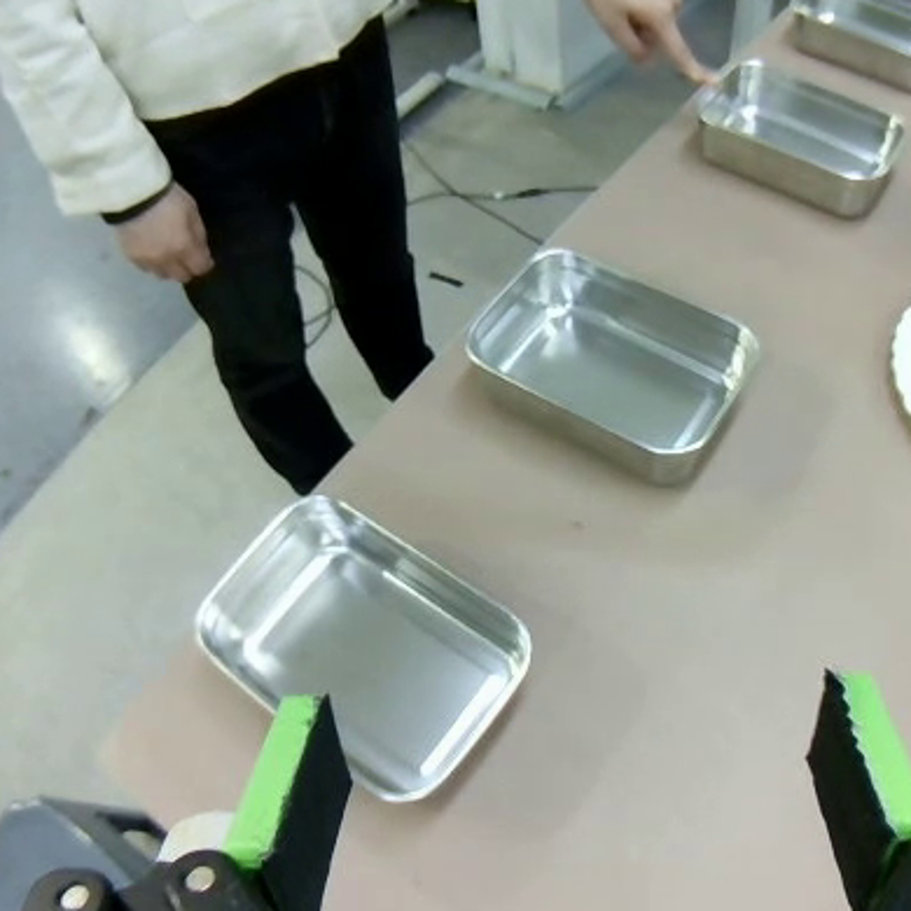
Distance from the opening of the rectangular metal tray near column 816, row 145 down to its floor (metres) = 0.049 metres
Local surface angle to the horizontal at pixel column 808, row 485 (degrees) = 0 deg
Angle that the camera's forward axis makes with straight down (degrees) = 33 deg
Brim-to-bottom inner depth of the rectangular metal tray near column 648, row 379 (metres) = 0.048 metres
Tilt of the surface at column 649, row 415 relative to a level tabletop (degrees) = 3 deg
